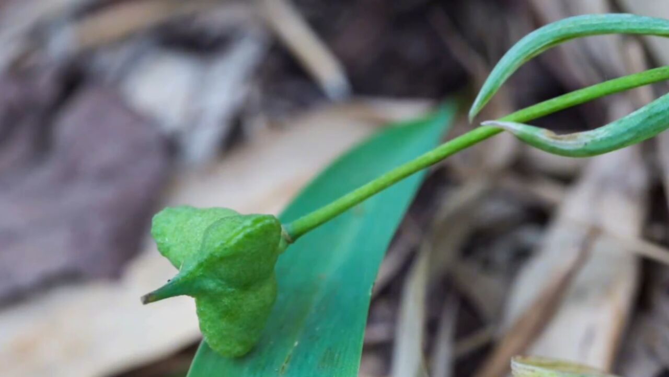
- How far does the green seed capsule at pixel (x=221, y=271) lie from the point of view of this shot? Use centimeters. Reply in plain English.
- Looks like 9.9 cm.
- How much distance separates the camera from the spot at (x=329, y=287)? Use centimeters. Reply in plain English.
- About 11.9 cm from the camera.
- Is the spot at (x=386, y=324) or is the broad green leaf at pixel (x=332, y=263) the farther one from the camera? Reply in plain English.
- Looks like the spot at (x=386, y=324).
